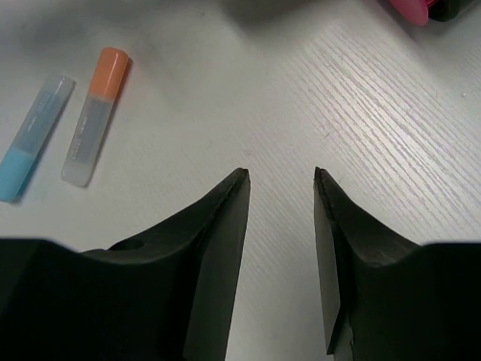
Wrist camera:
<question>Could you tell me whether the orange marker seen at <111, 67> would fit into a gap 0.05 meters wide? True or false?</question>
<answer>True</answer>
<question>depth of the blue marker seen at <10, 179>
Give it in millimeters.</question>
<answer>~314 millimeters</answer>
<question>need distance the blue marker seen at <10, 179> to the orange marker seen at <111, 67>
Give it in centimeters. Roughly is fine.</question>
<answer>~13 centimeters</answer>
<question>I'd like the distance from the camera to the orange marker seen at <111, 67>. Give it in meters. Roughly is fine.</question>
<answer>~0.31 meters</answer>
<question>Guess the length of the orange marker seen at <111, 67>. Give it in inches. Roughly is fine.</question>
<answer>~5 inches</answer>
